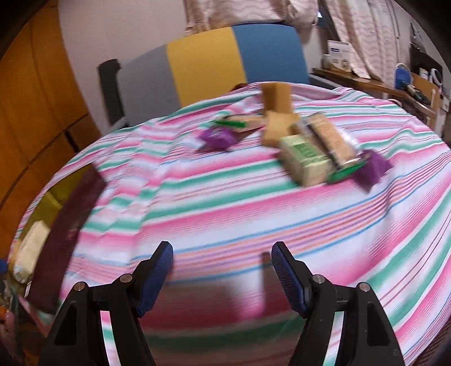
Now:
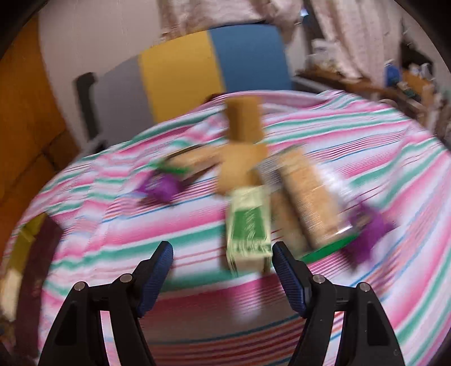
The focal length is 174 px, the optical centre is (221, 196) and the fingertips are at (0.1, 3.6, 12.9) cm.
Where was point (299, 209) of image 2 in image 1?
[327, 145]
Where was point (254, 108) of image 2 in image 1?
[285, 90]
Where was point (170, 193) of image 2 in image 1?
[229, 141]
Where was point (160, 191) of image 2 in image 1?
[220, 138]
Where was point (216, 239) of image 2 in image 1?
[274, 168]
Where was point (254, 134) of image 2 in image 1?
[286, 109]
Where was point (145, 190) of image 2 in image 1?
[208, 137]
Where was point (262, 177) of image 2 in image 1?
[299, 129]
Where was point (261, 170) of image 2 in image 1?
[298, 125]
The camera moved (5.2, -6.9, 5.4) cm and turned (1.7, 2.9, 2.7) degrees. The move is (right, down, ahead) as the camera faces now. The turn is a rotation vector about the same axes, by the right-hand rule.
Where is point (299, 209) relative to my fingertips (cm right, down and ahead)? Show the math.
Same point in image 1: (327, 145)
Lens distortion: too large to triangulate
Depth by eye ≈ 12.1 cm
Right of the camera ≈ 5.9 cm
Down from the camera ≈ 0.9 cm
Offset = (right, down, depth) − fingertips = (5.9, 0.9, 12.1) − (0.1, 3.6, 12.9) = (5.8, -2.7, -0.8) cm
Is that point where the fingertips would close? no
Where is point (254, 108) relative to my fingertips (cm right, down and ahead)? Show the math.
Same point in image 1: (285, 90)
Lens distortion: too large to triangulate
Depth by eye ≈ 22.7 cm
Right of the camera ≈ 4.8 cm
Down from the camera ≈ -12.9 cm
Offset = (right, down, depth) − fingertips = (4.8, -12.9, 22.7) − (0.1, 3.6, 12.9) = (4.7, -16.5, 9.8) cm
Is that point where the fingertips would close? no
